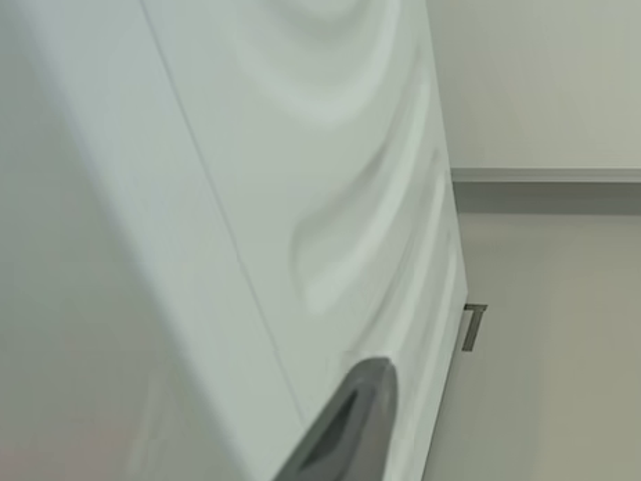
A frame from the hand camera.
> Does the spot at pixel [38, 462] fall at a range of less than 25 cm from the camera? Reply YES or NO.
NO.
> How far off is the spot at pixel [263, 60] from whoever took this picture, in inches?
13.6 in.
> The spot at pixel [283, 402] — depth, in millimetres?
342 mm.
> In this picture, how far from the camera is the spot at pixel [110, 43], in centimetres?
24.7 cm.
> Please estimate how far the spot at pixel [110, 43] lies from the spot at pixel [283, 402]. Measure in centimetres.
17.2 cm.
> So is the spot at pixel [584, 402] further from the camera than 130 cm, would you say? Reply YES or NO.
NO.
